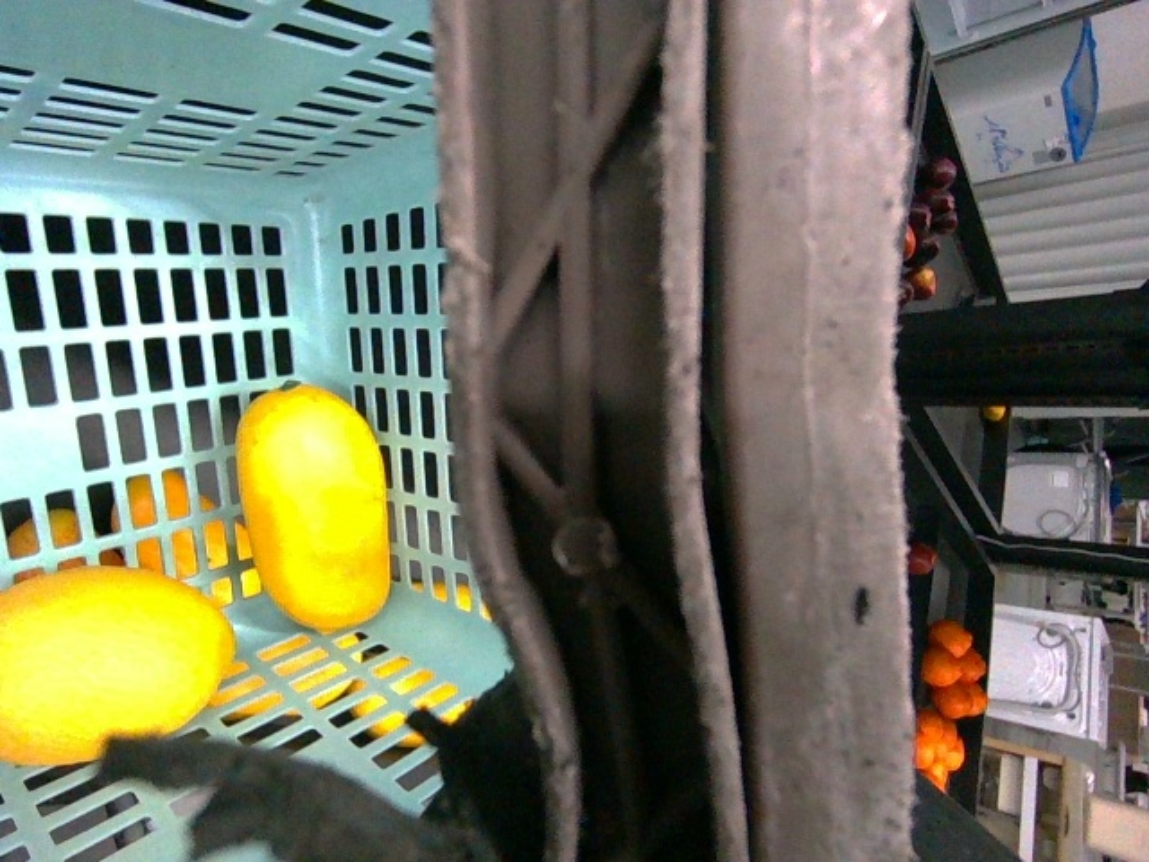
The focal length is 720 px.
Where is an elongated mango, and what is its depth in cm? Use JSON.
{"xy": [313, 509], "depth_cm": 29.6}
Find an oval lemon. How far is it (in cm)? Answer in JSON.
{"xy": [99, 659], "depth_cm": 23.3}
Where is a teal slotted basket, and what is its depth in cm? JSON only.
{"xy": [216, 108], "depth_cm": 21.5}
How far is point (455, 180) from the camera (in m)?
0.076
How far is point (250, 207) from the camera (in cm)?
30.0
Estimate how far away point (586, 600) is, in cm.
8.2
